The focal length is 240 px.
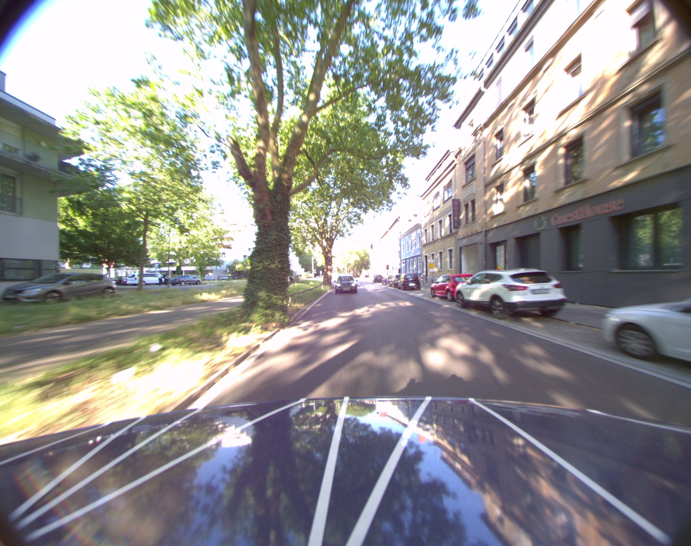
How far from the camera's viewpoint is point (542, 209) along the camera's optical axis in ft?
39.0

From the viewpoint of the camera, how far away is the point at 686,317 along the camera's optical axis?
3.62m

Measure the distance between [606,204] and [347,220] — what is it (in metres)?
26.2

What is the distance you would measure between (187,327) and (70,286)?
12.0 meters

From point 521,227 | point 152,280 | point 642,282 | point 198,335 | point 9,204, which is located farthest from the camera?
point 152,280

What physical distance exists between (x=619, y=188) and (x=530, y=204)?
13.5ft

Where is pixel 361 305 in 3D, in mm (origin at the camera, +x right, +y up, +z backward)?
(703, -1480, -11988)

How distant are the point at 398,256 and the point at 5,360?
48306 mm

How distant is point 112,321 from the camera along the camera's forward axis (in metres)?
7.24

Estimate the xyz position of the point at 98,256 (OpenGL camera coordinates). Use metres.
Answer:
(-22.35, 1.69, -21.83)

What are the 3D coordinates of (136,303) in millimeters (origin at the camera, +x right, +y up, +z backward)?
(-8436, -1116, -9731)

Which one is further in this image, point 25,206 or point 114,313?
point 25,206

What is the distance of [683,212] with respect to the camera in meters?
6.83

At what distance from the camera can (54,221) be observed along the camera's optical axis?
17.0 m

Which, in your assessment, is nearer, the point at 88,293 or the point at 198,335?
the point at 198,335

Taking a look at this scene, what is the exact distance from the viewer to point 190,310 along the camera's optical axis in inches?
393

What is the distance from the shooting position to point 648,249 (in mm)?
8251

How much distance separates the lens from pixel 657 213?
769 cm

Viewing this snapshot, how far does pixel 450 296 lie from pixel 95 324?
543 inches

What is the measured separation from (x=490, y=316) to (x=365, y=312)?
4768 mm

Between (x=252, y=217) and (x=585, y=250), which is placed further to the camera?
(x=585, y=250)

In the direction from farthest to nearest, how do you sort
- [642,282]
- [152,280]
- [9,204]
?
1. [152,280]
2. [9,204]
3. [642,282]

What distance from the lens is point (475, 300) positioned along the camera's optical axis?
9207mm
